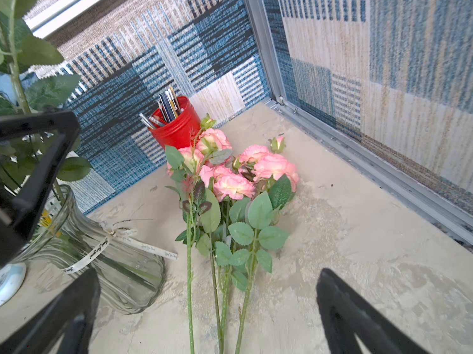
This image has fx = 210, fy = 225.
(1) Which side of the image would the vase at x=129, y=269 move toward on its way to the flower stem at x=220, y=332, the left or the right?
Solution: right
(2) To place the flower stem at x=220, y=332 at the vase at x=129, y=269, would a person move it down or up in the picture?
Solution: up
